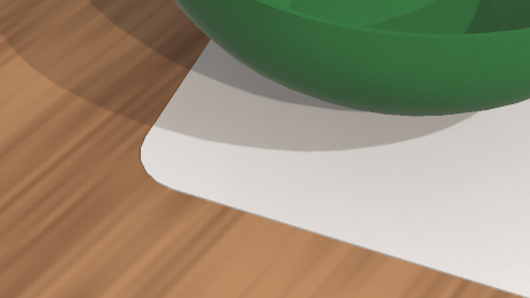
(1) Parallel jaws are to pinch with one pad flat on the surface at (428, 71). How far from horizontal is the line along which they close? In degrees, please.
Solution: 11°
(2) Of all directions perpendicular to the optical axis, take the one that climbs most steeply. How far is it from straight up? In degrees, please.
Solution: 45°
